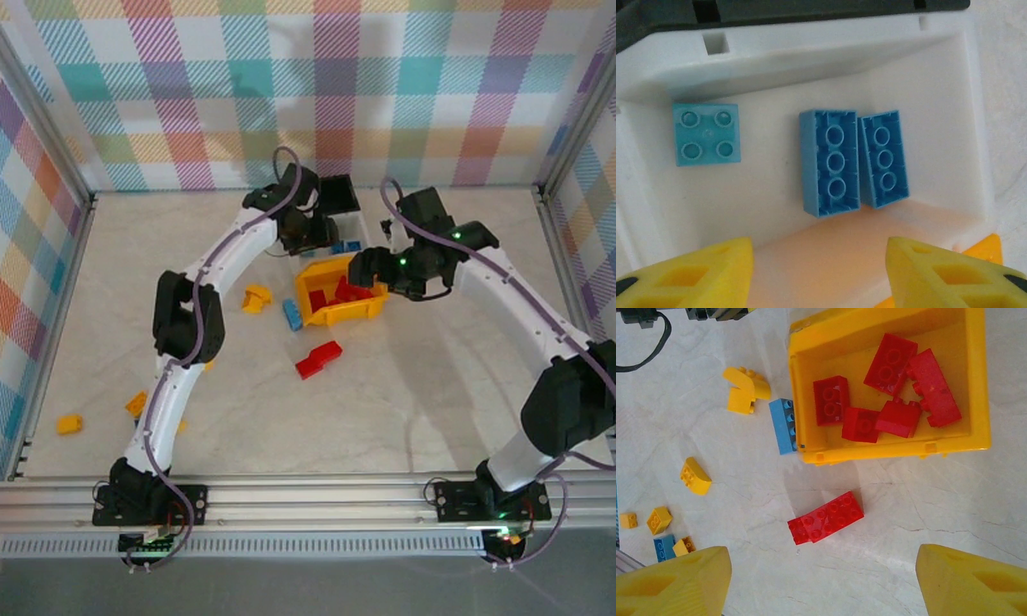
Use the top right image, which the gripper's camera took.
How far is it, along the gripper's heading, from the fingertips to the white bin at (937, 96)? ~75 millimetres
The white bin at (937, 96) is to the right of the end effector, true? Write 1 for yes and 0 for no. 1
